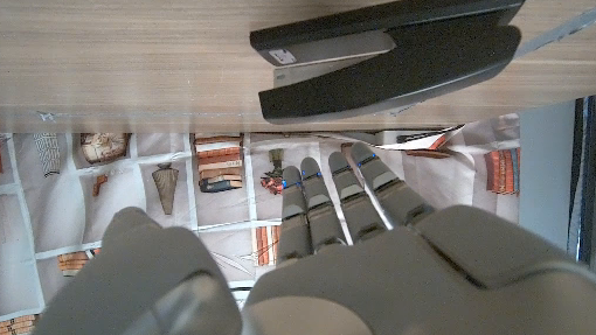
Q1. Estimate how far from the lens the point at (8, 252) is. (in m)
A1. 0.755 m

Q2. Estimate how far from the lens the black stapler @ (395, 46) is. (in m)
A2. 0.157 m

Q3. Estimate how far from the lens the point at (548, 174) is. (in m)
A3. 1.480 m

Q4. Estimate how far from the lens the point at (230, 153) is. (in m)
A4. 0.718 m

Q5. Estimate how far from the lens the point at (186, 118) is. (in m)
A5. 0.509 m

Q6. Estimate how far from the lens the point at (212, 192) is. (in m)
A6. 0.725 m

